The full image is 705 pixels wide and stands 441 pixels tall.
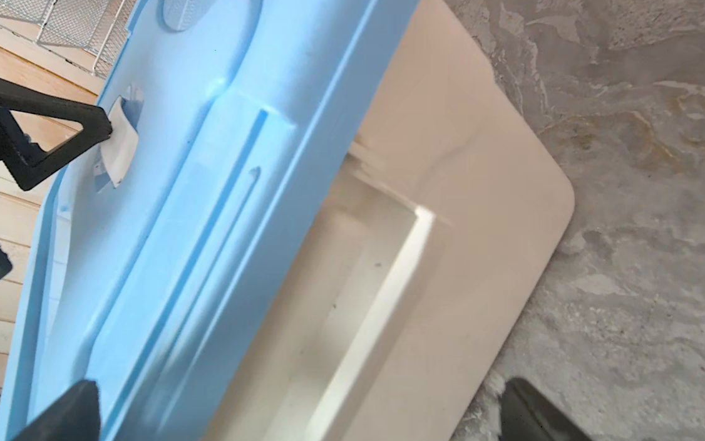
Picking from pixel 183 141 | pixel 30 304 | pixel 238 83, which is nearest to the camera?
pixel 238 83

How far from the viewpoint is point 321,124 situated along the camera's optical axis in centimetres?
8.6

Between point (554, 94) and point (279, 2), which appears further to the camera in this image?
point (554, 94)

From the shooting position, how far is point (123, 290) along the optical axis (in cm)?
12.8

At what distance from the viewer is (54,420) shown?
0.235 ft

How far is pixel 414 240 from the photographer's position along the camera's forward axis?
8.8 centimetres

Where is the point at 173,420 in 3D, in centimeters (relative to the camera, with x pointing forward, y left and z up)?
(9.3, 3.9, -4.0)

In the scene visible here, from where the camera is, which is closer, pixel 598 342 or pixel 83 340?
pixel 83 340

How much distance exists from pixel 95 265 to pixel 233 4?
0.344 feet

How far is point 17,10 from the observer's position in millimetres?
460

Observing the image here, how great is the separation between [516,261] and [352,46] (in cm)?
14.3

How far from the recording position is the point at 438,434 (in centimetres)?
21.8

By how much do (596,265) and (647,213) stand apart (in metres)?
0.029

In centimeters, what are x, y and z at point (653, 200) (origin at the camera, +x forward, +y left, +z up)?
(20.0, -12.8, 1.0)

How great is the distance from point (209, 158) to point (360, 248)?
4.6 cm

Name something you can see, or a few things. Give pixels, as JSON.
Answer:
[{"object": "white latch", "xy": [121, 144]}, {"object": "lid", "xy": [247, 54]}]

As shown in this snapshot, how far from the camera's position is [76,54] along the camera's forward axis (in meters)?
0.560

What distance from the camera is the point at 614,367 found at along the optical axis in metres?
0.195
